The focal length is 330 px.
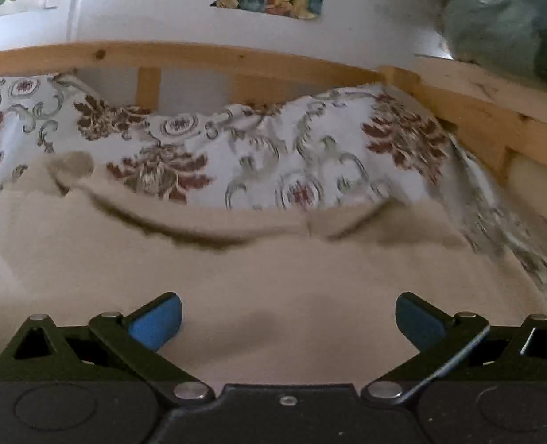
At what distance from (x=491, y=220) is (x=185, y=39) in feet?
2.148

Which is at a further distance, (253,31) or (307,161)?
(253,31)

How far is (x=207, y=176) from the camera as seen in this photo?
1.393 ft

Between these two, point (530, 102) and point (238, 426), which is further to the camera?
point (530, 102)

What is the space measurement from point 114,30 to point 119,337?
28.56 inches

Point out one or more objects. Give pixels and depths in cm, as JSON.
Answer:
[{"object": "bedspread", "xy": [266, 157], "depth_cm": 46.6}, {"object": "wooden bed rail", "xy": [195, 54], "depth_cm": 57.8}]

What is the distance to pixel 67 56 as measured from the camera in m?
0.517

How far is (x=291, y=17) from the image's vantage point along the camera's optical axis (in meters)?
0.627

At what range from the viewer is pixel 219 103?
0.643 meters

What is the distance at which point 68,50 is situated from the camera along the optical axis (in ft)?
1.684

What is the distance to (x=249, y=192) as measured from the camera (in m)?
0.424

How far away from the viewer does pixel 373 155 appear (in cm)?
44.6

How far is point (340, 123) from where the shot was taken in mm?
493

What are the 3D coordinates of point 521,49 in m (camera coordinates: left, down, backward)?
(-0.336, -0.235, -0.310)

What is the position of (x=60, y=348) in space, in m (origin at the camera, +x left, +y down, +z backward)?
(0.052, 0.031, -0.064)

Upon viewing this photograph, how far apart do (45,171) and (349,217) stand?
38.6cm

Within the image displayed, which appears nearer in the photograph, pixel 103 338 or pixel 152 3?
pixel 103 338

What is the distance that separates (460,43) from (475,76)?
0.245ft
